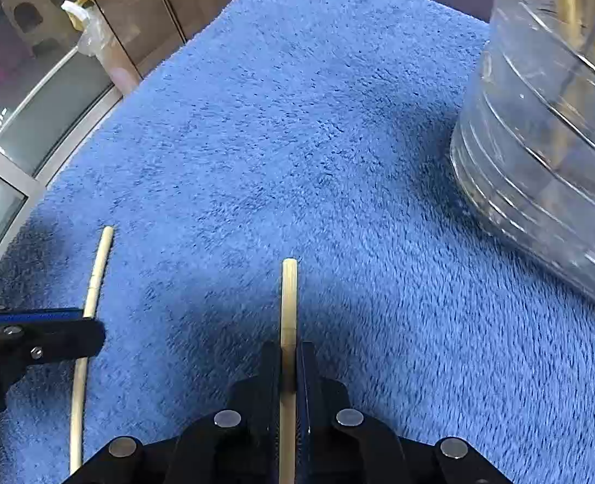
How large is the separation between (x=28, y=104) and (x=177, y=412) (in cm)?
95.9

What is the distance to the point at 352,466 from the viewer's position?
0.07 meters

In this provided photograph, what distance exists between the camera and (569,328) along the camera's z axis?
0.378ft

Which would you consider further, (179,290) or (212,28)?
(212,28)

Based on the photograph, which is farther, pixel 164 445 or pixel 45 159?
pixel 45 159

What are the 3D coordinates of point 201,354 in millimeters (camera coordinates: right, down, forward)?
(-41, 47, 133)

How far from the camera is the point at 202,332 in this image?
0.14 m

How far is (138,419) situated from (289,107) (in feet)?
0.57

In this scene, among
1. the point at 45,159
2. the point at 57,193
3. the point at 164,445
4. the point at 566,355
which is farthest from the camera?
the point at 45,159

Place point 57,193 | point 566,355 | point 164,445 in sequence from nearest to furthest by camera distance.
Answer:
point 164,445 < point 566,355 < point 57,193

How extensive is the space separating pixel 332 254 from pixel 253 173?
0.06 metres

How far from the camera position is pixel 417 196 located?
5.78 inches

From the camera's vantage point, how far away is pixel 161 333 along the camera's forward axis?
0.14 m

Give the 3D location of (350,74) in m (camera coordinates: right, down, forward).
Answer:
(0.032, -0.100, 0.181)

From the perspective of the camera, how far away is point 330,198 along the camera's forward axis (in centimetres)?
15.2

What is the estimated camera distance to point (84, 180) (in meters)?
0.18

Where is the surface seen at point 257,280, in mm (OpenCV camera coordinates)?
(-17, 16, 142)

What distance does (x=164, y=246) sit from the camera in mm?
154

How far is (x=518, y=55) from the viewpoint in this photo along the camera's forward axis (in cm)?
7.3

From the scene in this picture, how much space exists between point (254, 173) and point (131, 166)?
77mm

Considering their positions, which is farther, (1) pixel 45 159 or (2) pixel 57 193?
(1) pixel 45 159

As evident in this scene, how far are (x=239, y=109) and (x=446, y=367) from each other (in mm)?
168

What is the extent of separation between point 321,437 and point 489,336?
8.9 cm
